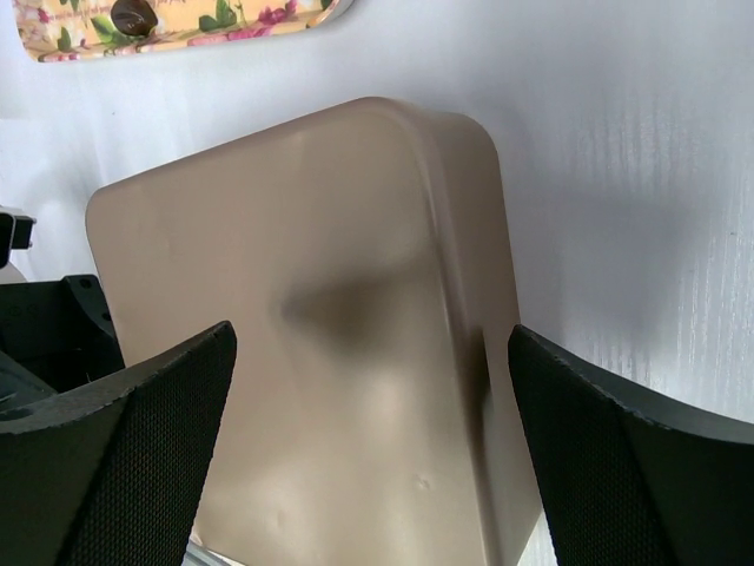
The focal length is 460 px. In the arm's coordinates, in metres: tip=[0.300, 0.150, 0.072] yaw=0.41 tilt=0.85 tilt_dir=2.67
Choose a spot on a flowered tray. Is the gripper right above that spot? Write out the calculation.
Flowered tray: at (59, 30)
Going straight down, the gripper lands at: (370, 337)
Offset right in the image ≈ -0.301 m
Offset up in the image ≈ 0.142 m
Image right, in the arm's axes = (cos(yaw), sin(yaw)) = (cos(0.41), sin(0.41)) = (0.917, 0.399)
Image up, in the arm's axes = (-sin(yaw), cos(yaw)) = (-0.399, 0.917)
Move = offset right × image right + offset up × image up = -0.301 × (0.917, 0.399) + 0.142 × (-0.399, 0.917) = (-0.333, 0.010) m
Goal = tip + move = (0.300, 0.150) + (-0.333, 0.010) = (-0.033, 0.160) m
Length of the move = √((-0.333)² + 0.010²) = 0.333 m
Lined up (within 0.02 m)? 0.333 ≥ 0.02, so no
